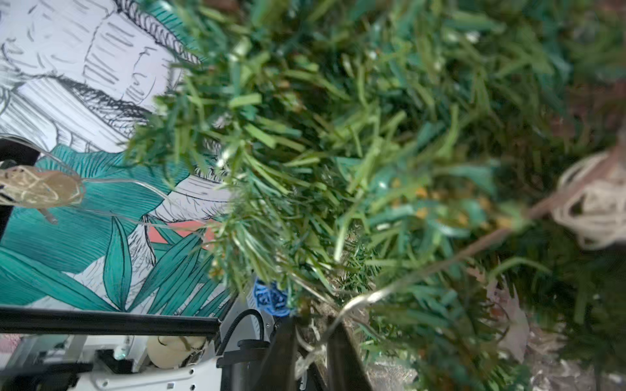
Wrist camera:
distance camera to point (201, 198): 505 mm
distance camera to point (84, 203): 413 mm
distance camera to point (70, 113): 351 mm
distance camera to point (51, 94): 333 mm
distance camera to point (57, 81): 329 mm
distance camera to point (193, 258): 565 mm
